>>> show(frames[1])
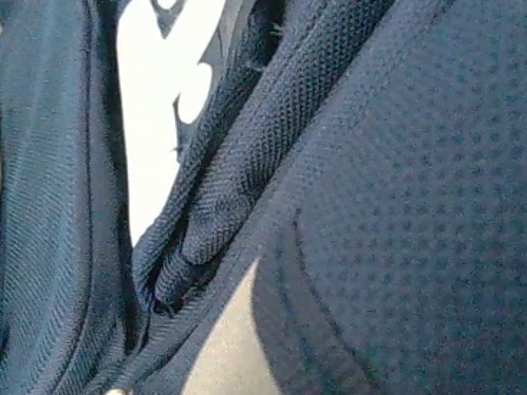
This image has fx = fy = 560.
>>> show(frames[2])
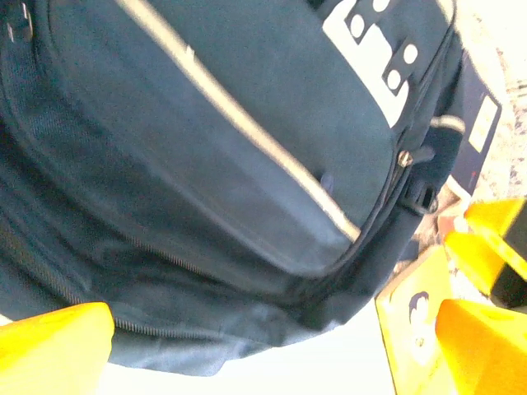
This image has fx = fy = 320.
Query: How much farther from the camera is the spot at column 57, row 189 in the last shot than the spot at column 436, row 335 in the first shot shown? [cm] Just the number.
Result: 10.1
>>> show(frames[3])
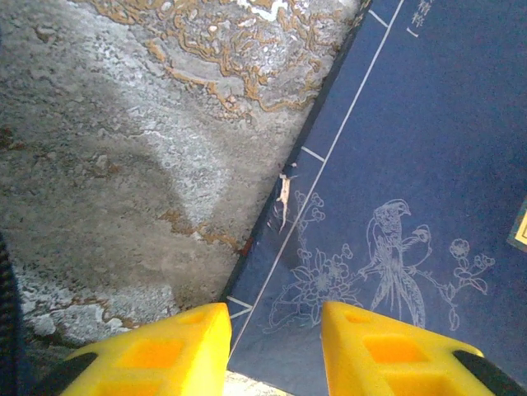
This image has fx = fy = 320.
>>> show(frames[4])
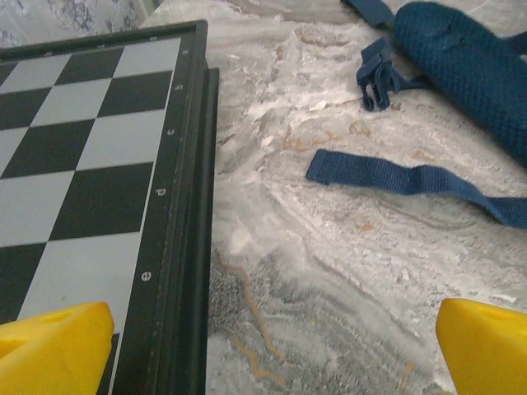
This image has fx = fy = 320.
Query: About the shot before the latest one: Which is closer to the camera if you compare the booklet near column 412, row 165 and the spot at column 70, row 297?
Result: spot at column 70, row 297
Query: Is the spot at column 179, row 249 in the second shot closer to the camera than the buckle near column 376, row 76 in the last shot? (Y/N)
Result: Y
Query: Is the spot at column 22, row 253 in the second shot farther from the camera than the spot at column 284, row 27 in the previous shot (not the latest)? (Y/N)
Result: Y
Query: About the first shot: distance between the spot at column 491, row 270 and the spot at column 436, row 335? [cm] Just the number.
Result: 0.6
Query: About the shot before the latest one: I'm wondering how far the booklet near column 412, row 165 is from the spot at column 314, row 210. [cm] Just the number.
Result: 4.0
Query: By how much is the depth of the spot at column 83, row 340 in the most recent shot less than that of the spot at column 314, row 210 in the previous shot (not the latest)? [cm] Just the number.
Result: 2.2
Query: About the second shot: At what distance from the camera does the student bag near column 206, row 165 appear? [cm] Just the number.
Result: 17.6
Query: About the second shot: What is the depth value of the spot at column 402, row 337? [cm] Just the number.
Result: 38.9
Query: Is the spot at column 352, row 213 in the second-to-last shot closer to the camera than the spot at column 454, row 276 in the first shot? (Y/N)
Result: N
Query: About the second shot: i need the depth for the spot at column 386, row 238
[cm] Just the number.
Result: 26.6
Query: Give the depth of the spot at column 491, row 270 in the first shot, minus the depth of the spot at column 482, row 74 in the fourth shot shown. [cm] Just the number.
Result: -16.2
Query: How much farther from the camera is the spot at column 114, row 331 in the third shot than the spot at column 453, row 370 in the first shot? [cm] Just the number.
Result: 4.9
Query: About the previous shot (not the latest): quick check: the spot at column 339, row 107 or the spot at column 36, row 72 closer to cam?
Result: spot at column 36, row 72
